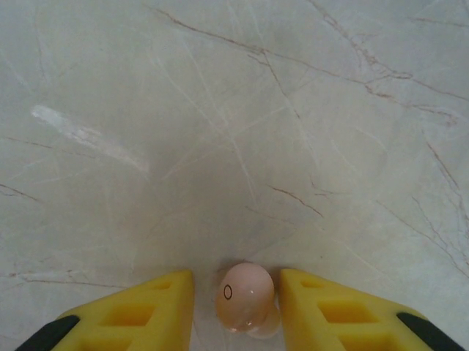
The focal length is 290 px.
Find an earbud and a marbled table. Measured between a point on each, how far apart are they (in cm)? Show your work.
Earbud: pixel (246, 297), depth ≈ 7.9 cm
Marbled table: pixel (220, 110), depth ≈ 7.4 cm
Difference in the image plane ≈ 5.1 cm
Depth difference = 7.9 - 7.4 = 0.5 cm
Straight-line distance = sqrt(difference in the image plane^2 + depth difference^2) = sqrt(5.1^2 + 0.5^2) = 5.1 cm
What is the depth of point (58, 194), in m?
0.082
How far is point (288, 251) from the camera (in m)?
0.088
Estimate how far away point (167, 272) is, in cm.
9.2
